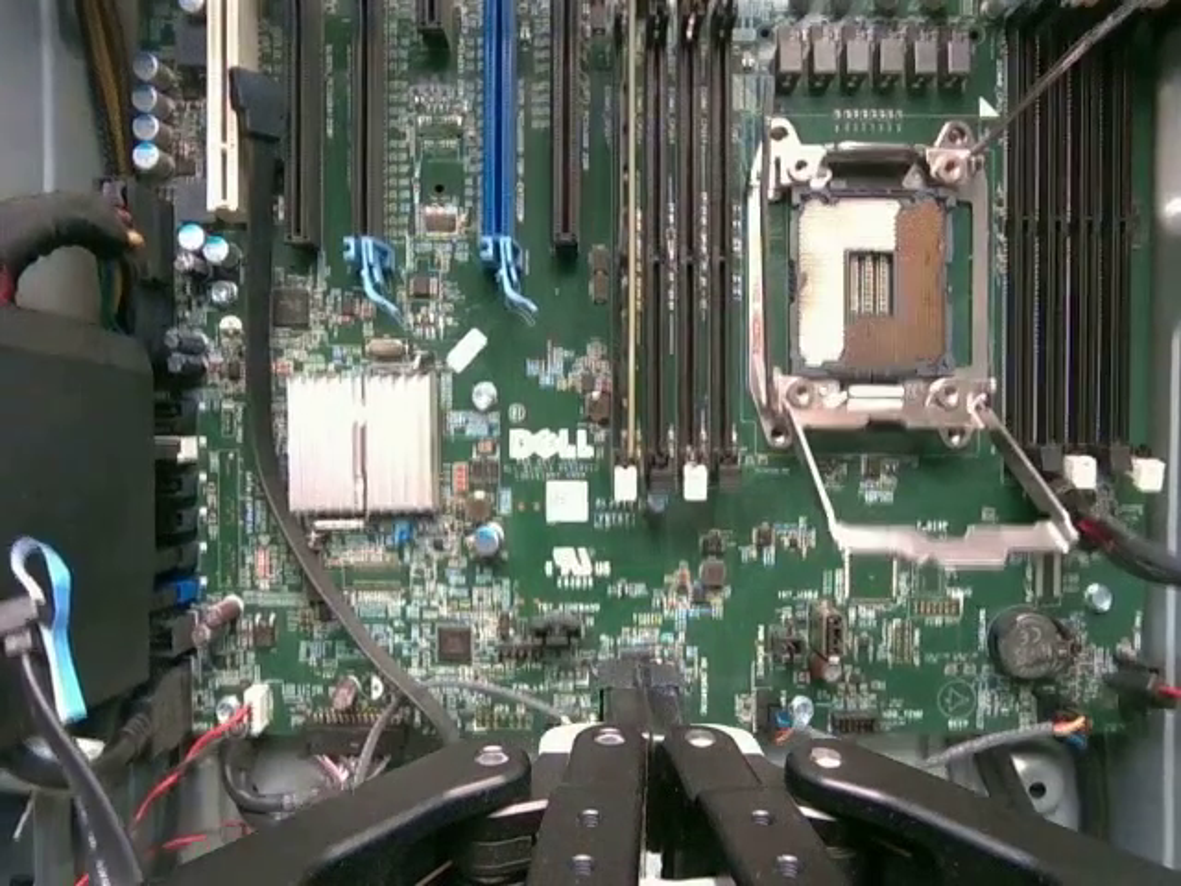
> I'm curious how wide the silver heatsink at 362,432 is.
45 mm.
> What distance separates the motherboard from the camera?
227 mm.
